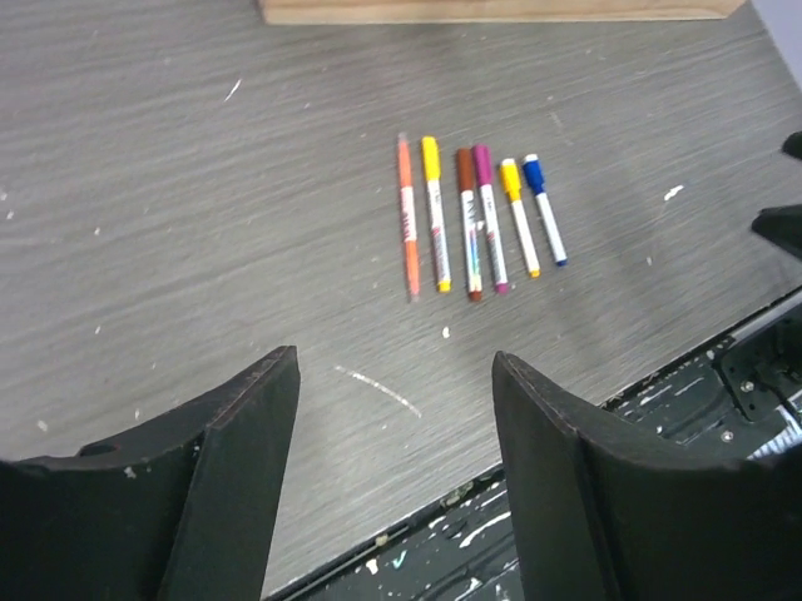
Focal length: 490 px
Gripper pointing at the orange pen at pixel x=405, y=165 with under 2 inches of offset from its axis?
no

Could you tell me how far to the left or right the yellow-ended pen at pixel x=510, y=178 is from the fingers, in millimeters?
right by 101

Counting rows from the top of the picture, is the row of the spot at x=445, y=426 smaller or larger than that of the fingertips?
larger

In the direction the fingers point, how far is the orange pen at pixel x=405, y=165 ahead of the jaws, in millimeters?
287

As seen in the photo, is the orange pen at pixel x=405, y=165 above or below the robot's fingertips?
above

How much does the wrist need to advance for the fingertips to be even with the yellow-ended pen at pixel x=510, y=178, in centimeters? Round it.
29

